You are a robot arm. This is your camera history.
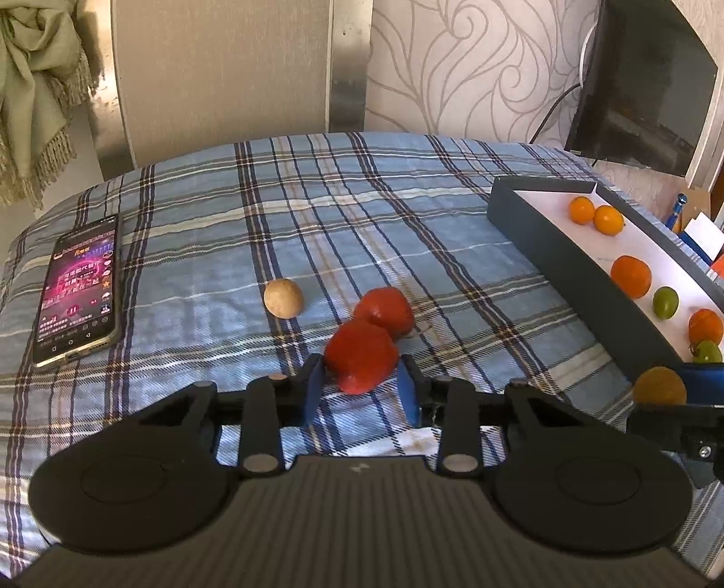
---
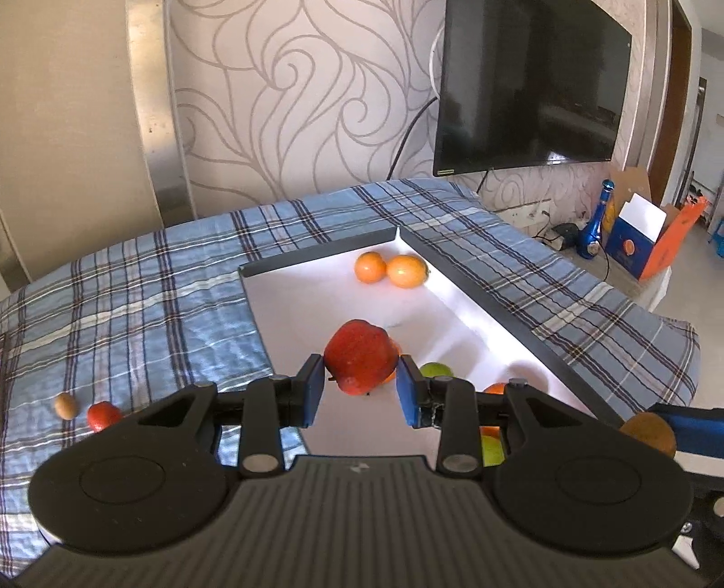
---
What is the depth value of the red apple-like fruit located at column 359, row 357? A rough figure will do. 14 centimetres
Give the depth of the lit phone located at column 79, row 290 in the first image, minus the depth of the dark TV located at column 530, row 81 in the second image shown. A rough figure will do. -41 centimetres
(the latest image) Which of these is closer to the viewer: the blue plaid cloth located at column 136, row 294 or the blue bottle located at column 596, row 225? the blue plaid cloth
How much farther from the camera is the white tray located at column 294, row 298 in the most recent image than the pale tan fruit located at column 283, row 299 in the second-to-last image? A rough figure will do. 13 centimetres
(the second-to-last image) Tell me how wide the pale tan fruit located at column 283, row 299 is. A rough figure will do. 2 centimetres
